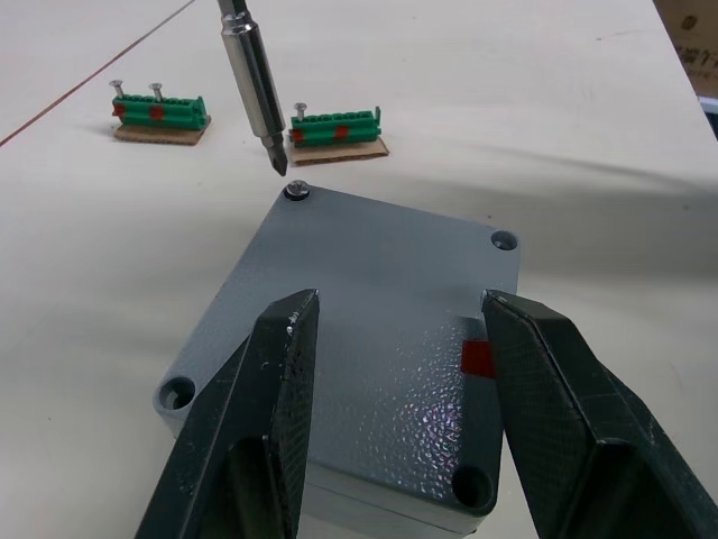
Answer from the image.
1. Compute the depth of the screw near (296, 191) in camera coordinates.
roughly 129 mm
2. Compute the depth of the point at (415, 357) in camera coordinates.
roughly 98 mm
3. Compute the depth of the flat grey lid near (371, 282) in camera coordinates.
roughly 111 mm
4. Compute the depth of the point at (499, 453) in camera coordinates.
roughly 85 mm
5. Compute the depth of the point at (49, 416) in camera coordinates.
roughly 140 mm
